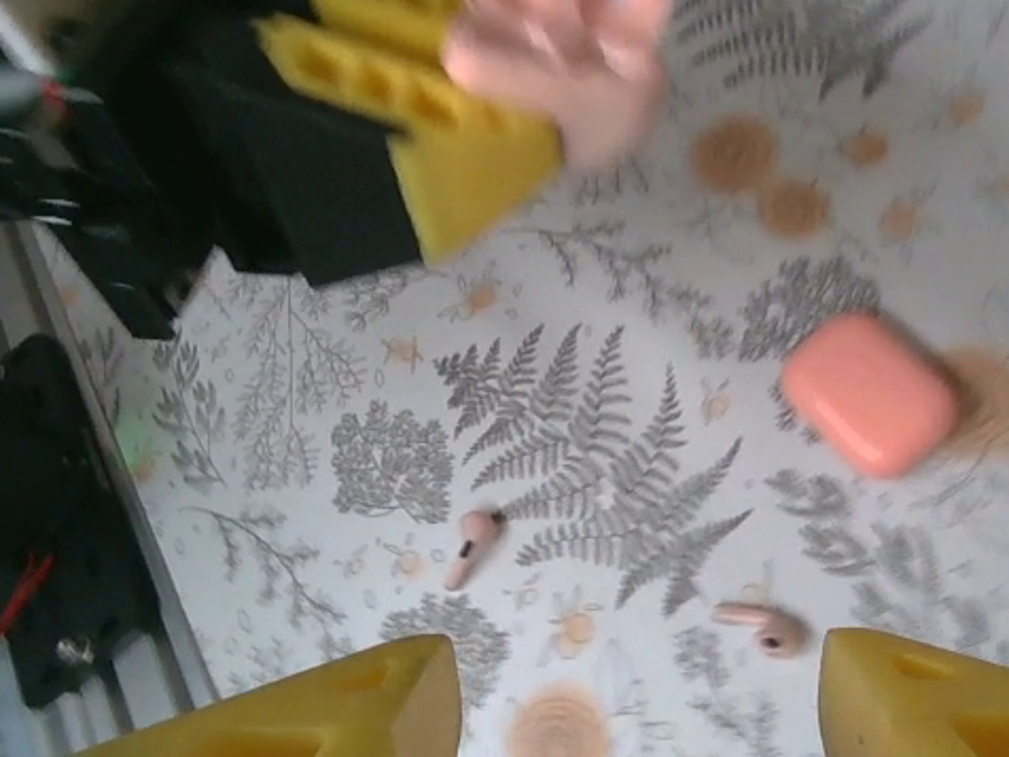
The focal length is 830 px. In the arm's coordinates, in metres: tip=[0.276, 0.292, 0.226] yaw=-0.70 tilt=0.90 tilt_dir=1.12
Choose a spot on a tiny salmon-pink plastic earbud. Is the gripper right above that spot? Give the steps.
Tiny salmon-pink plastic earbud: at (781, 635)
Going straight down, the gripper lands at: (821, 702)
Offset right in the image ≈ -0.010 m
Offset up in the image ≈ 0.021 m
Image right, in the arm's axes = (cos(yaw), sin(yaw)) = (cos(-0.70), sin(-0.70)) = (0.765, -0.644)
Image up, in the arm's axes = (-sin(yaw), cos(yaw)) = (0.644, 0.765)
Move = offset right · image right + offset up · image up = -0.010 · (0.765, -0.644) + 0.021 · (0.644, 0.765) = (0.006, 0.023) m
Target = tip + move = (0.276, 0.292) + (0.006, 0.023) = (0.282, 0.315) m
Distance to move = √(0.006² + 0.023²) = 0.024 m
Lined up (within 0.02 m)? 0.024 ≥ 0.02, so no
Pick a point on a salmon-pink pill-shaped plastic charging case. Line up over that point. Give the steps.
Salmon-pink pill-shaped plastic charging case: at (857, 380)
Going straight down, the gripper lands at: (821, 702)
Offset right in the image ≈ 0.026 m
Offset up in the image ≈ 0.104 m
Image right, in the arm's axes = (cos(yaw), sin(yaw)) = (cos(-0.70), sin(-0.70)) = (0.765, -0.644)
Image up, in the arm's axes = (-sin(yaw), cos(yaw)) = (0.644, 0.765)
Move = offset right · image right + offset up · image up = 0.026 · (0.765, -0.644) + 0.104 · (0.644, 0.765) = (0.087, 0.063) m
Target = tip + move = (0.276, 0.292) + (0.087, 0.063) = (0.363, 0.355) m
Distance to move = √(0.087² + 0.063²) = 0.107 m
Lined up before moving (within 0.02 m)? 0.107 ≥ 0.02, so no
